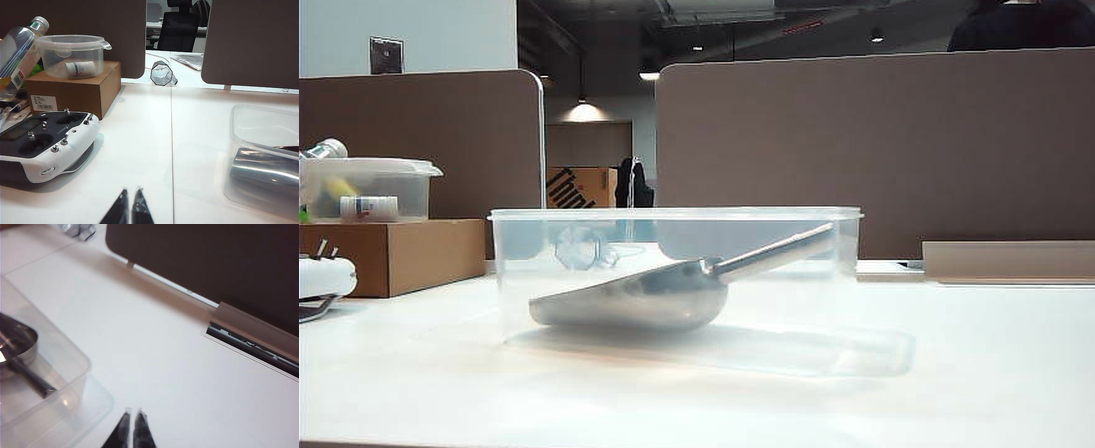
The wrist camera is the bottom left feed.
Is the scoop at column 18, row 347 inside 70 centimetres of the manipulator's finger tips? yes
